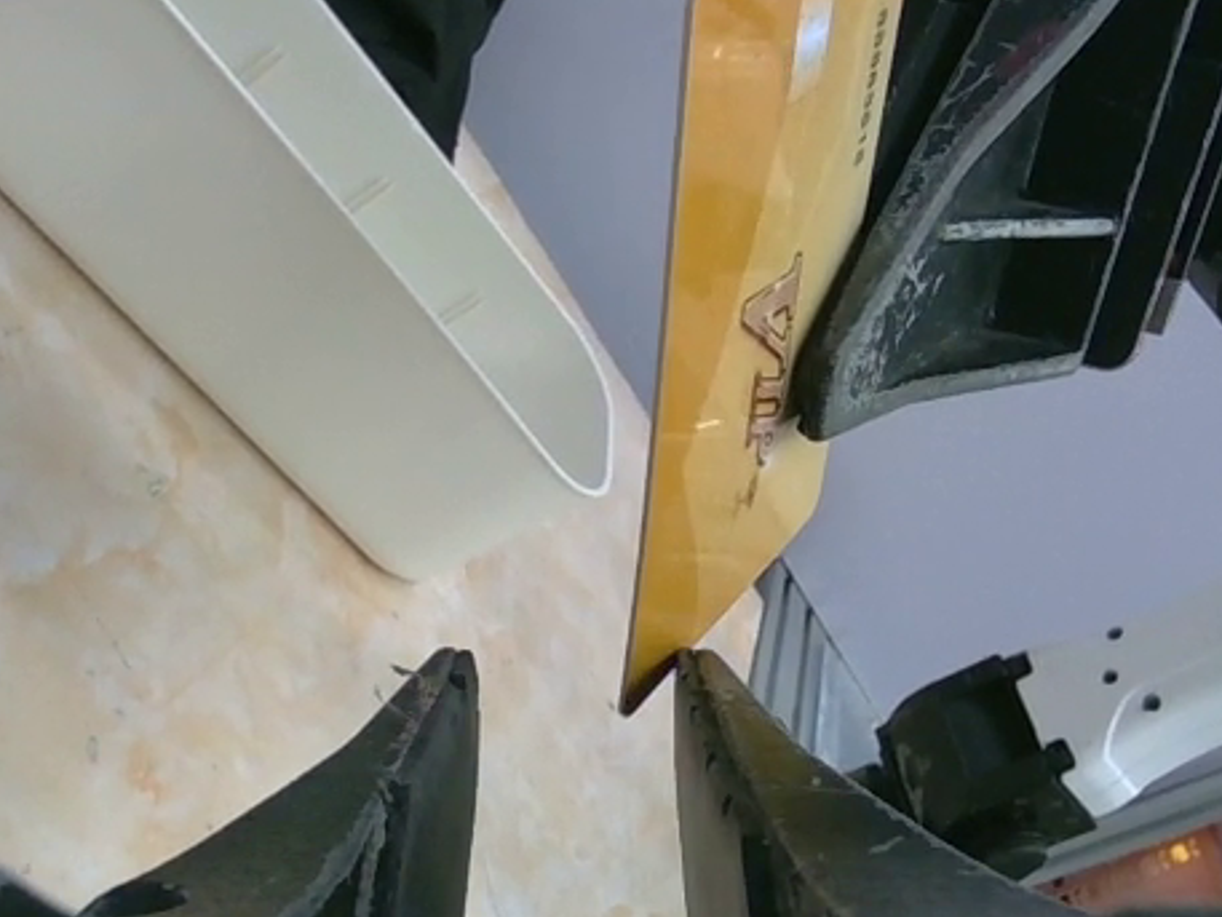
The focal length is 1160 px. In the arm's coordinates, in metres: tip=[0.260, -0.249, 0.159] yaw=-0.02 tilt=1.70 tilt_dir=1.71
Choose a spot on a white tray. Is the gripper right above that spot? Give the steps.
White tray: at (220, 204)
Going straight down, the gripper lands at: (570, 671)
Error right in the image ≈ -0.046 m
Error up in the image ≈ 0.202 m
Image right, in the arm's axes = (cos(yaw), sin(yaw)) = (cos(-0.02), sin(-0.02)) = (1.000, -0.020)
Image up, in the arm's axes = (-sin(yaw), cos(yaw)) = (0.020, 1.000)
Move = error right · image right + error up · image up = -0.046 · (1.000, -0.020) + 0.202 · (0.020, 1.000) = (-0.042, 0.203) m
Target = tip + move = (0.260, -0.249) + (-0.042, 0.203) = (0.218, -0.046) m
Length of the move = √((-0.042)² + 0.203²) = 0.207 m
Lined up (within 0.02 m)? 0.207 ≥ 0.02, so no
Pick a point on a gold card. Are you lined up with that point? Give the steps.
Gold card: at (755, 284)
Going straight down, the gripper lands at: (570, 671)
Error right in the image ≈ -0.028 m (measured parallel to the ground, though from here the point appears right of the landing spot)
Error up in the image ≈ 0.004 m
Image right, in the arm's axes = (cos(yaw), sin(yaw)) = (cos(-0.02), sin(-0.02)) = (1.000, -0.020)
Image up, in the arm's axes = (-sin(yaw), cos(yaw)) = (0.020, 1.000)
Move = error right · image right + error up · image up = -0.028 · (1.000, -0.020) + 0.004 · (0.020, 1.000) = (-0.028, 0.005) m
Target = tip + move = (0.260, -0.249) + (-0.028, 0.005) = (0.232, -0.244) m
Length of the move = √((-0.028)² + 0.005²) = 0.028 m
Lined up (within 0.02 m)? 0.028 ≥ 0.02, so no
